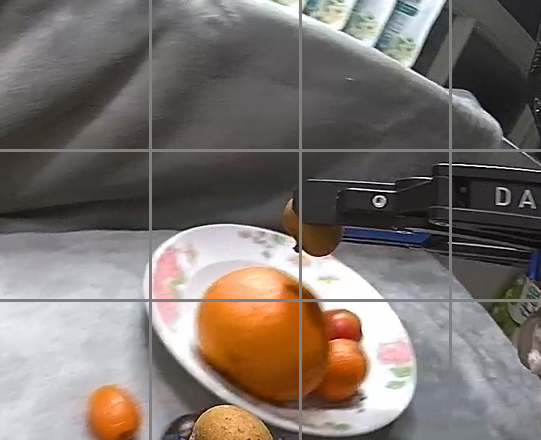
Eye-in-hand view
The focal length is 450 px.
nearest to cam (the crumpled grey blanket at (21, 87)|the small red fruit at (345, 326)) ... The crumpled grey blanket.
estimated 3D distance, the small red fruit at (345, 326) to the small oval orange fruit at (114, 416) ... 162 mm.
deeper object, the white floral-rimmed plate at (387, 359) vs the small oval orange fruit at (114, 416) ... The white floral-rimmed plate.
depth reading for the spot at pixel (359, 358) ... 243 mm.
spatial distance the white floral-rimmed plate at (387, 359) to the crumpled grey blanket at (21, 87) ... 288 mm.
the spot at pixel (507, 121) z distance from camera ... 1794 mm.
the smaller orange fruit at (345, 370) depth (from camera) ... 236 mm.
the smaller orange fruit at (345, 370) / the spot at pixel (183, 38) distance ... 226 mm.
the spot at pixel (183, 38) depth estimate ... 273 mm.
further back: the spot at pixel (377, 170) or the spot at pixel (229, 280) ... The spot at pixel (377, 170).
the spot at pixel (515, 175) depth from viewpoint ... 124 mm.
